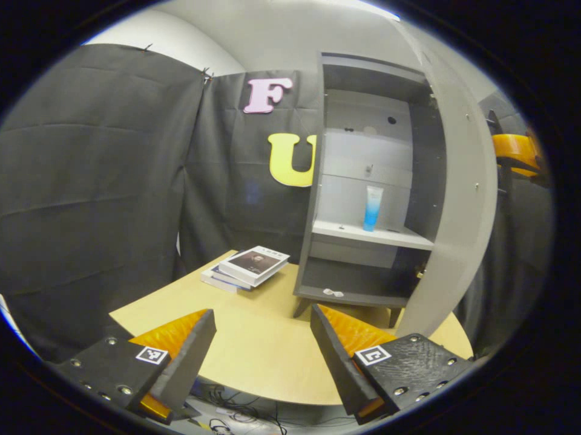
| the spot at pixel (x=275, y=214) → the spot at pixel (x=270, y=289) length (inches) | 16.1 |
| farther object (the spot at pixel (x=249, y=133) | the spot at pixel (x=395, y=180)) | spot at pixel (x=249, y=133) |
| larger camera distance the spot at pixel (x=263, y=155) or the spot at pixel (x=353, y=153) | spot at pixel (x=263, y=155) |
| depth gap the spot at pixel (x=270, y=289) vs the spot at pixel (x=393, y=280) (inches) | 5.0 |
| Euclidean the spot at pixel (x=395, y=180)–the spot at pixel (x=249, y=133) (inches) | 29.8 |
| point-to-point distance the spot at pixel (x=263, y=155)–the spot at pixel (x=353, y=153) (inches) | 18.1 |
